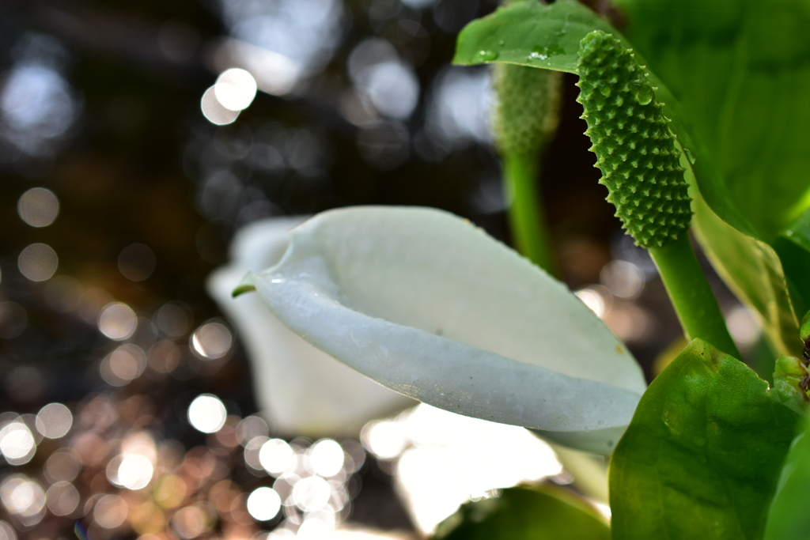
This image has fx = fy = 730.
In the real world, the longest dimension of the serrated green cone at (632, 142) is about 53 millimeters.
